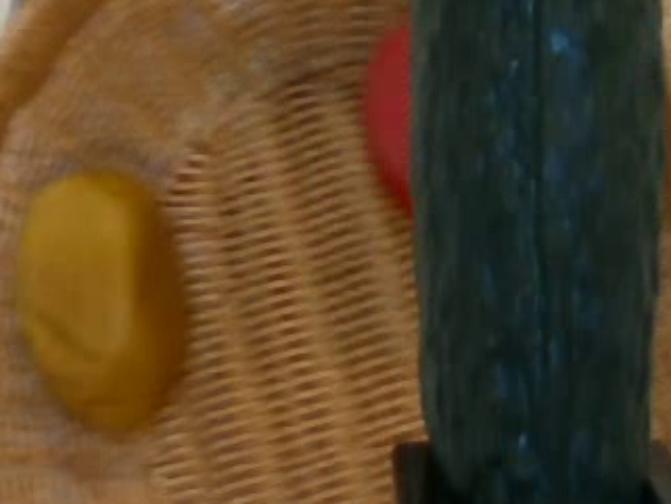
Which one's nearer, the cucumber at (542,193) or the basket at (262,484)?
The cucumber
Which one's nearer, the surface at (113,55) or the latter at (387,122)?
The latter at (387,122)
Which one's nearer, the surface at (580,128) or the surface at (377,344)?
The surface at (580,128)
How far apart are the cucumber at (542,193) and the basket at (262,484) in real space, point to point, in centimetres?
29.4 cm
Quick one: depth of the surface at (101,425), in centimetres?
42.6 cm
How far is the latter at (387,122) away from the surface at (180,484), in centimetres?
15.2 cm
